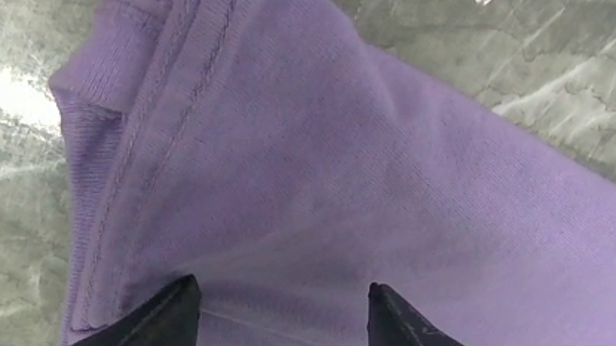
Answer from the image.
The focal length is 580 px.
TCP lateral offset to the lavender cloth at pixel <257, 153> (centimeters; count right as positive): -0.5
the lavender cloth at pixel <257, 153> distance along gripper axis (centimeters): 1.7
